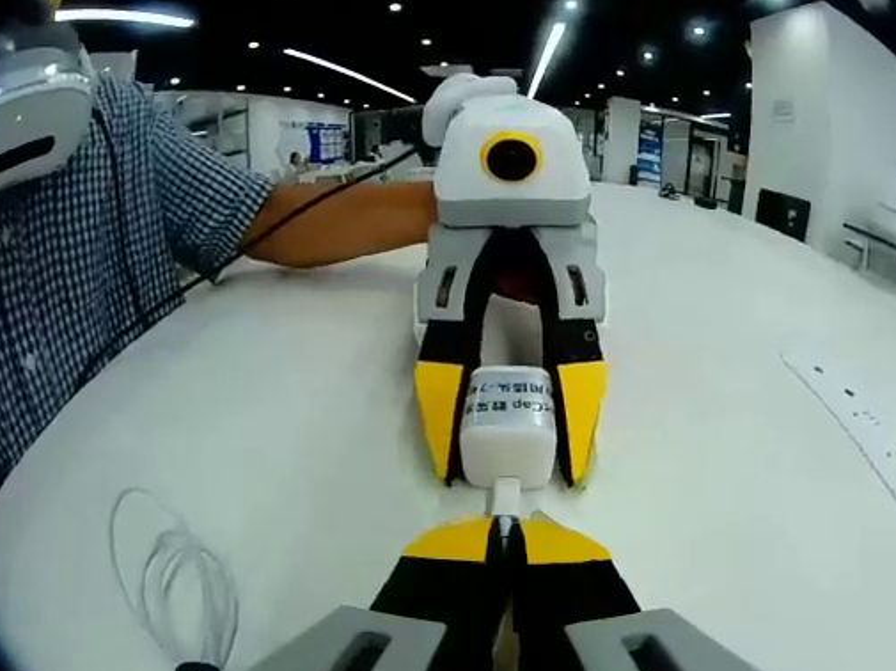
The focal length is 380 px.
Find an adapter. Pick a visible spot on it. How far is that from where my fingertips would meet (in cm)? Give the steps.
Where the fingertips would meet: pixel (535, 488), depth ≈ 12.8 cm
Adapter: pixel (506, 423), depth ≈ 13.1 cm
Ahead = object depth - fingertip depth = 13.1 - 12.8 = 0.3 cm
Right of the fingertips ≈ -1.0 cm
Down from the fingertips ≈ -2.4 cm
Distance = √(ahead² + right² + down²) = √(0.3² + (-1.0)² + (-2.4)²) = 2.6 cm
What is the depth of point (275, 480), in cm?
13.6
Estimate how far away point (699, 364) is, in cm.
23.4
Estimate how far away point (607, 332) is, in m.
0.271
